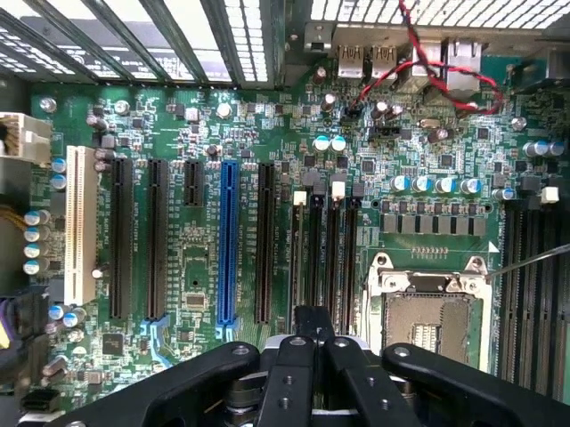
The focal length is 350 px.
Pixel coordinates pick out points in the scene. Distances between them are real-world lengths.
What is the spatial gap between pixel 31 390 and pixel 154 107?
0.179 metres

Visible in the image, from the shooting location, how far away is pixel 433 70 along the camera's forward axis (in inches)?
6.82

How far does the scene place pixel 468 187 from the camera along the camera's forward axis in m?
0.195

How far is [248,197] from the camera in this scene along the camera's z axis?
0.662 feet

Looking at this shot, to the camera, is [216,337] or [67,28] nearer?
[67,28]

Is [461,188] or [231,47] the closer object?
[231,47]

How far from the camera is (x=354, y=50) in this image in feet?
0.601

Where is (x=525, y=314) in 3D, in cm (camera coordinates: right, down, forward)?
(13.8, 5.6, 19.9)

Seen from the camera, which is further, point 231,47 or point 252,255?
point 252,255

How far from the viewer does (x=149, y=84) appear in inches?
7.83

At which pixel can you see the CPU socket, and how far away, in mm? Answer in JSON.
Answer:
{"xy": [428, 325], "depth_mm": 204}

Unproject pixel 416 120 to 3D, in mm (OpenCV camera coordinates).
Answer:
(76, -56, 202)

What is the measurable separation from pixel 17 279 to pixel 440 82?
0.829 ft

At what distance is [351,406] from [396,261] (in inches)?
5.25

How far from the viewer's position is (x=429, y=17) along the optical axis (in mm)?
156

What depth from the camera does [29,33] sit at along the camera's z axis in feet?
0.470

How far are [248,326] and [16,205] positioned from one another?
0.147 meters

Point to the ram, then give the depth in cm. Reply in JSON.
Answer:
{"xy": [314, 259], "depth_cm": 19.9}

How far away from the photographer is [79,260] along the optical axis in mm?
186
